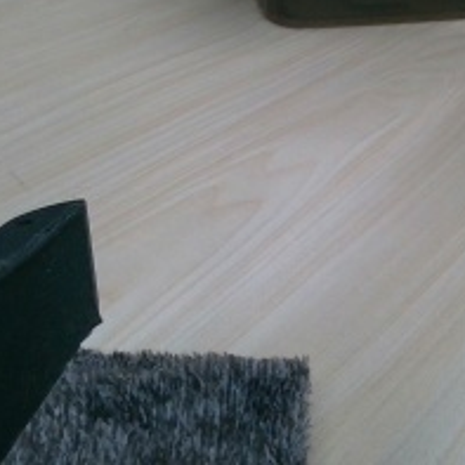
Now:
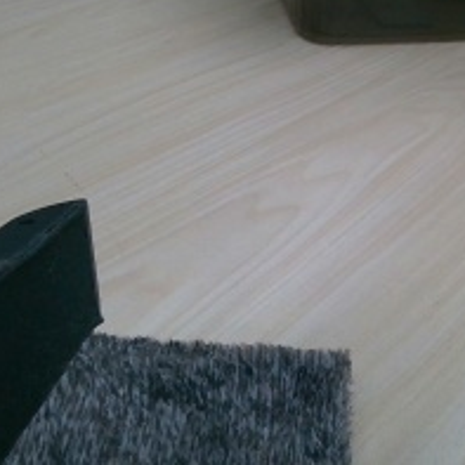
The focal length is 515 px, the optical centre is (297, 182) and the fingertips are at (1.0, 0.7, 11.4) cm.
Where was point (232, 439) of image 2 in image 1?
[174, 462]
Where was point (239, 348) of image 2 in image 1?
[189, 358]
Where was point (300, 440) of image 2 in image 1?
[252, 458]
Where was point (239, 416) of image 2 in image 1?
[183, 436]
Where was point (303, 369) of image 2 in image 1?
[254, 381]
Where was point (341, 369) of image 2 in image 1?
[297, 379]
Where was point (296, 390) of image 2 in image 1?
[247, 404]
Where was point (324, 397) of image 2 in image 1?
[279, 410]
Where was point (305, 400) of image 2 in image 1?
[258, 414]
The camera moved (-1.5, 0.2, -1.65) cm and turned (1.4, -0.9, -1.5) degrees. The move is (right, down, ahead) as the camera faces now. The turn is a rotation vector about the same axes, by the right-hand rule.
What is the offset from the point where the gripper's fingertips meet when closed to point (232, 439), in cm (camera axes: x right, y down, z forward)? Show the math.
In image 1: (174, 462)
Lens distortion: small
Without the rotation = (174, 462) rotated by (-1.4, 0.9, 1.5) degrees = (173, 474)
Parallax in x = 173 - 232 = -59 px
Pixels from centre = 173 - 297 = -124 px
Depth = (focal length · move right - pixels from centre · move ahead) / parallax = (515 · (-1.5) - (-124) · (-1.65)) / (-59) = (-772.5 - 204.6) / (-59) = -977.1 / (-59) = 16.6 cm
Right of the camera = (x - centre x) · depth / focal length = (232 - 297) · 16.6 / 515 = -2.1 cm
Down from the camera = (y - centre y) · depth / focal length = (439 - 182) · 16.6 / 515 = 8.3 cm
Offset = (right, down, depth) - fingertips = (-2.1, 8.3, 16.6) - (1.0, 0.7, 11.4) = (-3.1, 7.6, 5.2) cm
Is that point where the fingertips would close? no
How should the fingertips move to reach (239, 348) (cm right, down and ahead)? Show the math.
In image 1: (189, 358)
Lens distortion: small
Without the rotation = (189, 358) rotated by (-1.4, 0.9, 1.5) degrees = (192, 369)
Parallax in x = 192 - 239 = -47 px
Pixels from centre = 192 - 297 = -105 px
Depth = (focal length · move right - pixels from centre · move ahead) / parallax = (515 · (-1.5) - (-105) · (-1.65)) / (-47) = (-772.5 - 173.25) / (-47) = -945.75 / (-47) = 20.1 cm
Right of the camera = (x - centre x) · depth / focal length = (239 - 297) · 20.1 / 515 = -2.3 cm
Down from the camera = (y - centre y) · depth / focal length = (348 - 182) · 20.1 / 515 = 6.5 cm
Offset = (right, down, depth) - fingertips = (-2.3, 6.5, 20.1) - (1.0, 0.7, 11.4) = (-3.3, 5.8, 8.7) cm
Is that point where the fingertips would close? no
